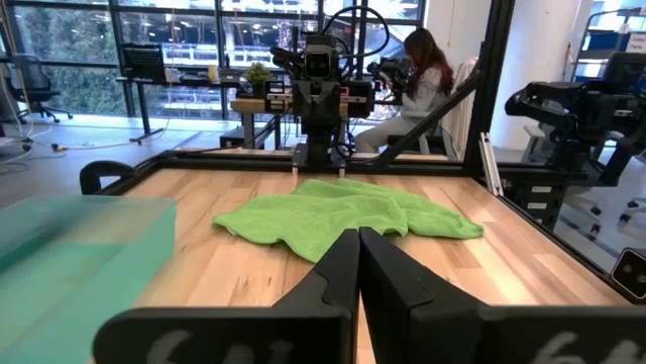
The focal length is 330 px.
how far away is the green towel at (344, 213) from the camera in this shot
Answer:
~1.7 ft
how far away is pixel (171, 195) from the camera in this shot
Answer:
~2.0 ft
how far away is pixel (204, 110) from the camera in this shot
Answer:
~12.8 ft
